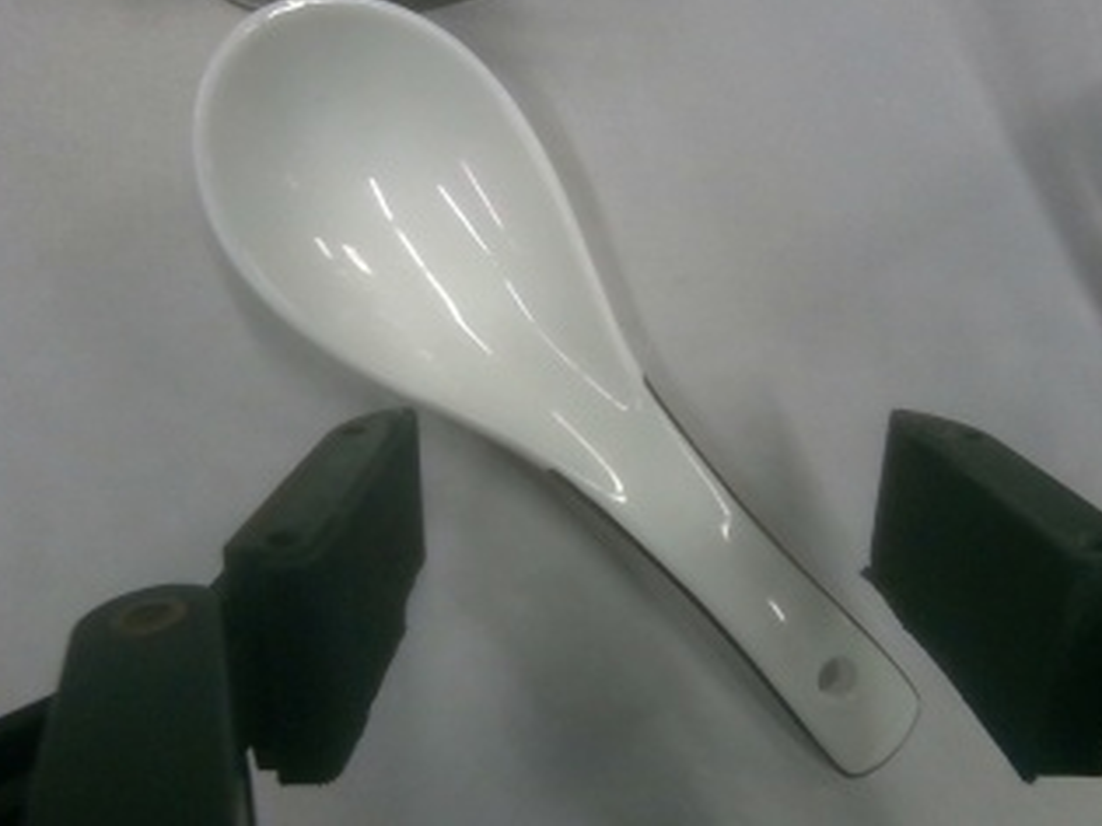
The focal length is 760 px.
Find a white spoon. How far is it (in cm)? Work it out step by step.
Position in the image: (386, 204)
Opposite edges: (231, 39), (911, 719)
Size in pixels = sqrt((911 - 231)^2 + (719 - 39)^2) = 962 px
True size ≈ 13.2 cm
Distance from the camera = focal length * true size / size in pixels = 760 * 13.2 / 962 = 10.4 cm
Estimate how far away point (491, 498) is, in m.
0.115
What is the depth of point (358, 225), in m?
0.101
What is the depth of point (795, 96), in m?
0.123
